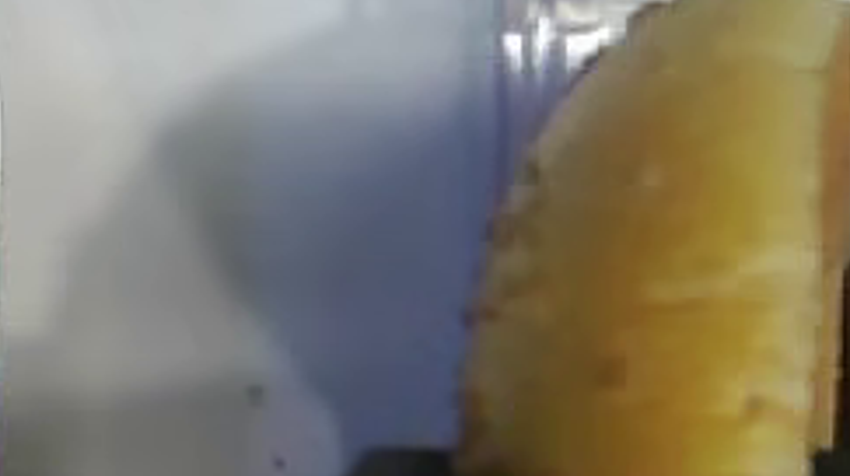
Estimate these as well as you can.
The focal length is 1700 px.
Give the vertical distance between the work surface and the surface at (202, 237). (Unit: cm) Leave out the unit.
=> 0.0
